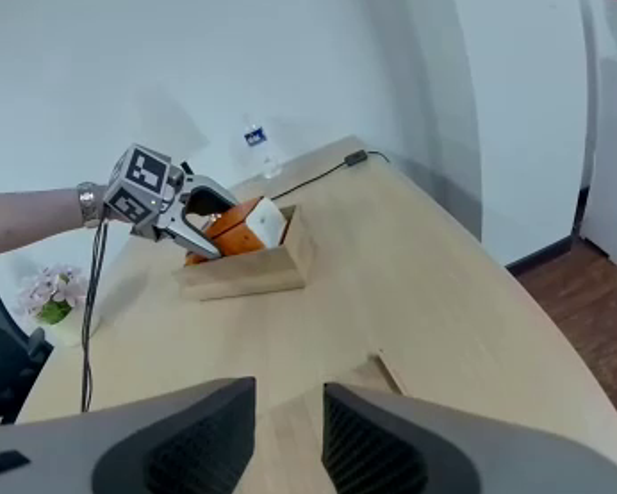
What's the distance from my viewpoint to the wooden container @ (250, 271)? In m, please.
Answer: Around 0.399 m.
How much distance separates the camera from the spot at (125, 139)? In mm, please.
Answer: I'd say 811 mm.
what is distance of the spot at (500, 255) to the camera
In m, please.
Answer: Close to 0.994 m.
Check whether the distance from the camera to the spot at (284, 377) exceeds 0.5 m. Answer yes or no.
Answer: No
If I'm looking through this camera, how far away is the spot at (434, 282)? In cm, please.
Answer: Depth: 32.5 cm.
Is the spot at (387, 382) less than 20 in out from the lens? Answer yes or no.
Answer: Yes
